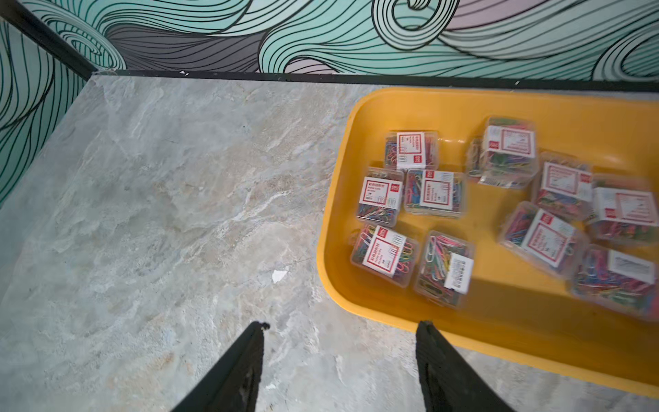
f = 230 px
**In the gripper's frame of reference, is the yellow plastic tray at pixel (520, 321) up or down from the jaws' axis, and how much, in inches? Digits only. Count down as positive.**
5.1

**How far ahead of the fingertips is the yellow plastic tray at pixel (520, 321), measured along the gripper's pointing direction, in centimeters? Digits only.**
10.9

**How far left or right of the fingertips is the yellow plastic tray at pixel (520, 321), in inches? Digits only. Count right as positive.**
7.8

